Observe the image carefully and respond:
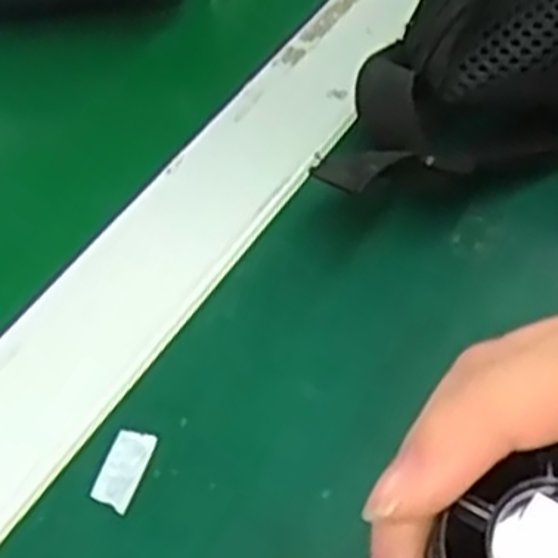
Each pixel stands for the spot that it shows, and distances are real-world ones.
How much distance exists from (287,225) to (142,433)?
0.073 metres

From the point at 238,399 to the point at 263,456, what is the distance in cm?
1.8

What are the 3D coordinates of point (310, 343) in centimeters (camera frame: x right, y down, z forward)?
(0.9, 1.7, 26.7)

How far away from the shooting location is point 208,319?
10.90 inches

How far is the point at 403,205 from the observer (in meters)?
0.289

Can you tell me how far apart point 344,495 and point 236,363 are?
48 millimetres

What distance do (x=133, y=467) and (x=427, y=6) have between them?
0.154 meters

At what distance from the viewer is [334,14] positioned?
1.148 feet

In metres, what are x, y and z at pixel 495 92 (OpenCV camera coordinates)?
(0.063, -0.055, 0.276)

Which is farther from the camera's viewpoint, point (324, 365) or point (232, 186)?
point (232, 186)

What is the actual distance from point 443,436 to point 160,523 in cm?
11.2

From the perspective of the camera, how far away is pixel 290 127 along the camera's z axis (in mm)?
314

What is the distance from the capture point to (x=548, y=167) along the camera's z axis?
0.936ft

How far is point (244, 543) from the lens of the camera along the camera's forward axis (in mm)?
236

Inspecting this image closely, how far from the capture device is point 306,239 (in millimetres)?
287

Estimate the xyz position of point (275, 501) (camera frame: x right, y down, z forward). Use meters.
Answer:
(0.000, 0.053, 0.241)

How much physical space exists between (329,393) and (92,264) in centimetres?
8.0

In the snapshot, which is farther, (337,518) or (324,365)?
(324,365)

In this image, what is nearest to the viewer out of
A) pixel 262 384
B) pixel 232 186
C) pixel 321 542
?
pixel 321 542

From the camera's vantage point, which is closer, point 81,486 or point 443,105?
point 81,486

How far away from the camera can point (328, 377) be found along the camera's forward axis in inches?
10.24

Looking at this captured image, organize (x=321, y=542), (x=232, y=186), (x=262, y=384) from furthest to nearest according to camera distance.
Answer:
(x=232, y=186)
(x=262, y=384)
(x=321, y=542)

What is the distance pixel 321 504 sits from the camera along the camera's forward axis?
239mm
